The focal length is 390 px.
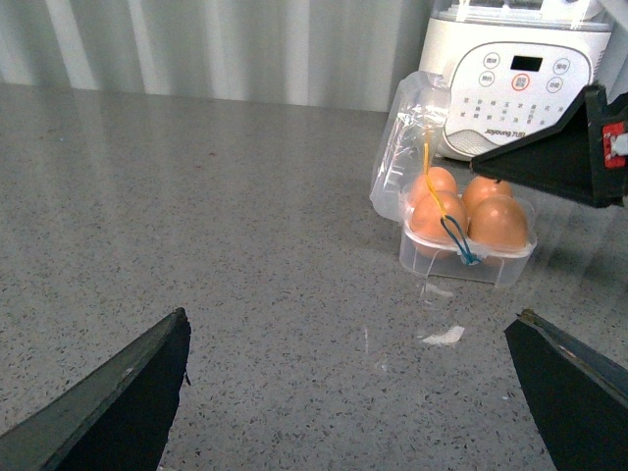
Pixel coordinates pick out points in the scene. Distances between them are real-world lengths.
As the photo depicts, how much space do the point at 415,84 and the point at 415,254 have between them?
0.13 m

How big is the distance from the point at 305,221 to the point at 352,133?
29.7 cm

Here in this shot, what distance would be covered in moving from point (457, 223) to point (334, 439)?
0.576 feet

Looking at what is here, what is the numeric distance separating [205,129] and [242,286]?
39.8 centimetres

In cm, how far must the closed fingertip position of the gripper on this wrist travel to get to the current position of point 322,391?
13.2

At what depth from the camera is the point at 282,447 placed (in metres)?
0.19

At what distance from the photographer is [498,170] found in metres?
0.27

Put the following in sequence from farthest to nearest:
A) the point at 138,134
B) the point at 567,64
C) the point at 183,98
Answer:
the point at 183,98 → the point at 138,134 → the point at 567,64

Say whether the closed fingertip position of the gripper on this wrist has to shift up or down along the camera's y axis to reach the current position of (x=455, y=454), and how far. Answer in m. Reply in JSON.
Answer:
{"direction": "down", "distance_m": 0.083}

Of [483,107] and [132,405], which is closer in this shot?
[132,405]

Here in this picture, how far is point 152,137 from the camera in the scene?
1.835 ft

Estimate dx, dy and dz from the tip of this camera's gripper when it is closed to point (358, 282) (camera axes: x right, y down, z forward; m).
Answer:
(0.026, 0.010, 0.199)

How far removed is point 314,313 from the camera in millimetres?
270

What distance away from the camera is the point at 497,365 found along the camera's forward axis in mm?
239

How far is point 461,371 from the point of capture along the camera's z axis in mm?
234

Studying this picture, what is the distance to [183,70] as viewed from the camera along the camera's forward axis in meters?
0.74

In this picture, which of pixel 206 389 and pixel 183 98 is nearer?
pixel 206 389

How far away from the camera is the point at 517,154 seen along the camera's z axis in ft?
0.85

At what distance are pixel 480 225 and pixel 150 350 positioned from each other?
26.5cm

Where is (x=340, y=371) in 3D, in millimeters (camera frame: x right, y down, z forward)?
(16, 76, 230)

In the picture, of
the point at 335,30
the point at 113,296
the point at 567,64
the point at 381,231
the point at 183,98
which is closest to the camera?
the point at 113,296

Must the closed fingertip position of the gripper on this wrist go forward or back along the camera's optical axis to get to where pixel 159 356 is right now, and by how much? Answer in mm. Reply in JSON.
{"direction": "back", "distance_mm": 19}

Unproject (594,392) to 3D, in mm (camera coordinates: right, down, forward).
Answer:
(54, 29, 75)

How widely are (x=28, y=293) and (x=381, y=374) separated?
0.25 m

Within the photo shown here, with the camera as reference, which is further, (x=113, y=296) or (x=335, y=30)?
(x=335, y=30)

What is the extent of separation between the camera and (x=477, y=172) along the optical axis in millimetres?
281

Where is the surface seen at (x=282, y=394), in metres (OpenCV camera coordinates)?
(-0.017, 0.084, 0.215)
